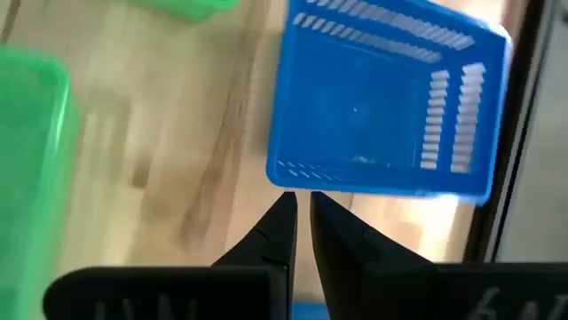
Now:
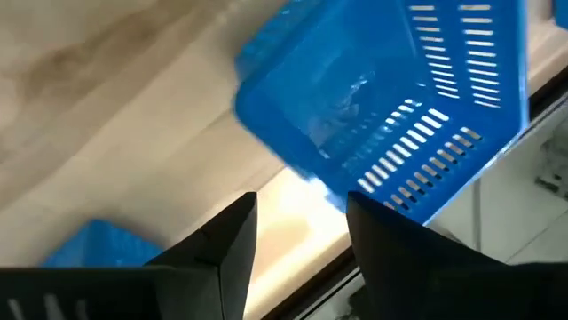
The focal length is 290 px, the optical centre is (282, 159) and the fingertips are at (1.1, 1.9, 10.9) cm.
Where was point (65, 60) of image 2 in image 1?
[192, 215]
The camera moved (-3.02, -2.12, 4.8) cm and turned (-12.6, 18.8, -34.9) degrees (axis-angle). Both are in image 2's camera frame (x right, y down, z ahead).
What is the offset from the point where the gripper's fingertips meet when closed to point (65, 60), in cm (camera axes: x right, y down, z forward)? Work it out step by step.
Match in image 1: (192, 215)
Lens distortion: small, but the shift is too small to rely on once the turn is undone
Estimated depth ≈ 11.3 cm
Right of the camera ≈ -8.6 cm
Down from the camera ≈ -3.9 cm
Offset = (right, down, depth) − fingertips = (-8.6, -3.9, 11.3) − (1.1, 1.9, 10.9) = (-9.7, -5.8, 0.4) cm
If I closed now, would that point be between the fingertips? no
